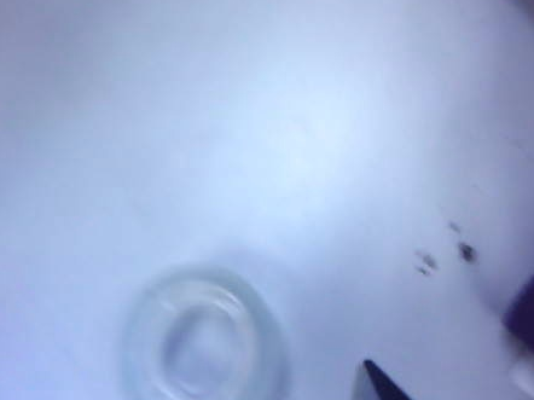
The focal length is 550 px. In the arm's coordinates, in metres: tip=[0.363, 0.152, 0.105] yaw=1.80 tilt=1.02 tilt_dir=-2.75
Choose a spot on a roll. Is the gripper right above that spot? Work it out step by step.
Roll: pixel (199, 353)
Where the gripper would land: (234, 393)
Error right in the picture ≈ -0.011 m
Error up in the picture ≈ 0.011 m
Picture right, in the arm's axes = (cos(yaw), sin(yaw)) = (cos(1.80), sin(1.80)) = (-0.227, 0.974)
Picture up, in the arm's axes = (-sin(yaw), cos(yaw)) = (-0.974, -0.227)
Move = error right × picture right + error up × picture up = -0.011 × (-0.227, 0.974) + 0.011 × (-0.974, -0.227) = (-0.008, -0.013) m
Goal = tip + move = (0.363, 0.152) + (-0.008, -0.013) = (0.355, 0.139) m
Distance to move = √((-0.008)² + (-0.013)²) = 0.015 m
Lined up (within 0.02 m)? 0.015 < 0.02, so yes
